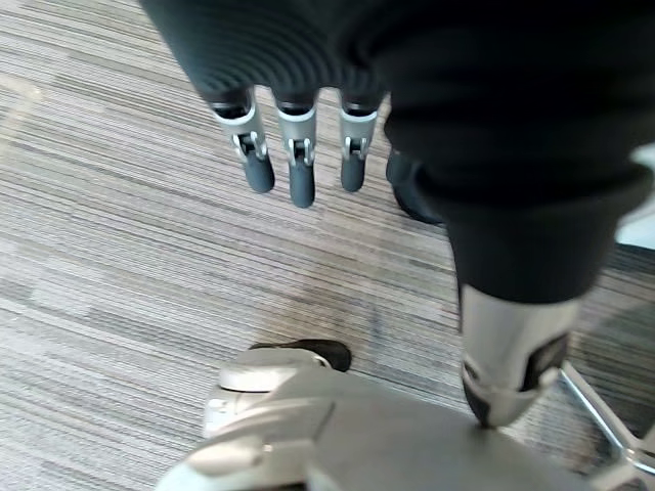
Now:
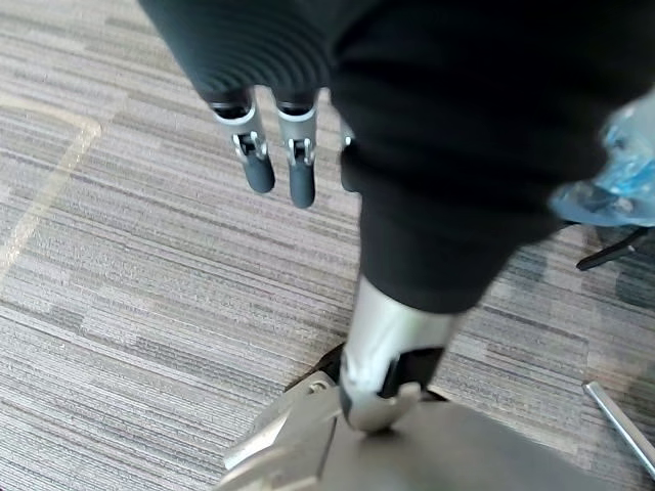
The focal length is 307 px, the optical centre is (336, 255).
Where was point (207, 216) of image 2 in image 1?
[156, 183]
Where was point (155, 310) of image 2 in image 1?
[105, 280]
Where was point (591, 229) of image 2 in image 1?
hidden
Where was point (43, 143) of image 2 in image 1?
out of view
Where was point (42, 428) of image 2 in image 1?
[0, 400]
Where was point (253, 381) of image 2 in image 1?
[210, 347]
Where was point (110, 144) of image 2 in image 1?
[50, 109]
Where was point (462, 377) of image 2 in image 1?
[416, 337]
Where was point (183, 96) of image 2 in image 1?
[126, 55]
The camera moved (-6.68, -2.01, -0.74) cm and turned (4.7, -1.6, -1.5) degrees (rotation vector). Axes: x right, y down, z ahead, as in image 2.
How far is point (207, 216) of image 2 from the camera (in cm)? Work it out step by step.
In image 1: (156, 183)
Lens distortion: small
With the camera's turn undone = (156, 183) rotated by (-4.7, 1.6, 1.5) degrees = (172, 206)
Parallax in x = 172 - 207 = -35 px
Pixels from centre = 172 - 336 = -164 px
Depth = (focal length * move right - pixels from centre * move ahead) / parallax = (307 * (-6.68) - (-164) * (-0.74)) / (-35) = (-2050.76 - 121.36) / (-35) = -2172.12 / (-35) = 62.1 cm
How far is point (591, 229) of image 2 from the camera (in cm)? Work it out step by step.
In image 1: hidden, so can't triangulate
Depth by eye ~ 67.3 cm
